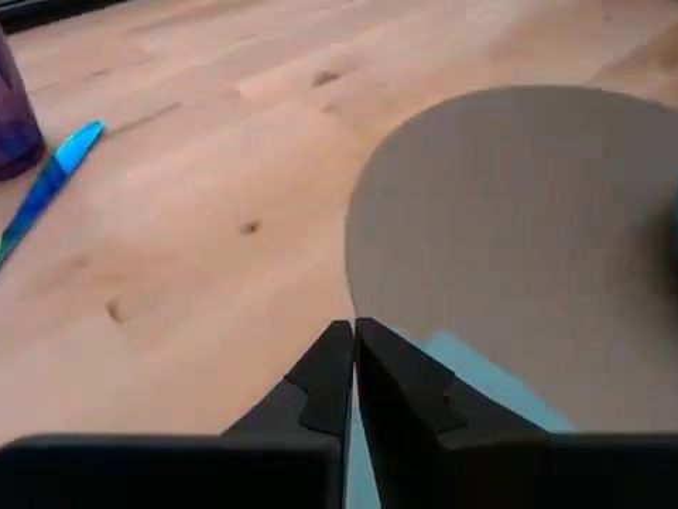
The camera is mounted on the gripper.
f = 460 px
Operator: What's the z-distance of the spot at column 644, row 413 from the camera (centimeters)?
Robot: Roughly 24.1 centimeters from the viewpoint.
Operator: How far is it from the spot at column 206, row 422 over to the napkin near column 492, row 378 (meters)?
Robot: About 0.147 meters.
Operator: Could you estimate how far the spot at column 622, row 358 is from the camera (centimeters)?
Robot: It's about 25.9 centimeters away.
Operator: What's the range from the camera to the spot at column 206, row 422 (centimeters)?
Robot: It's about 21.8 centimeters away.
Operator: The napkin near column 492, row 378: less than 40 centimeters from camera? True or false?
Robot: true
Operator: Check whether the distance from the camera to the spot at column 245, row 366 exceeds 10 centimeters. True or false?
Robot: true
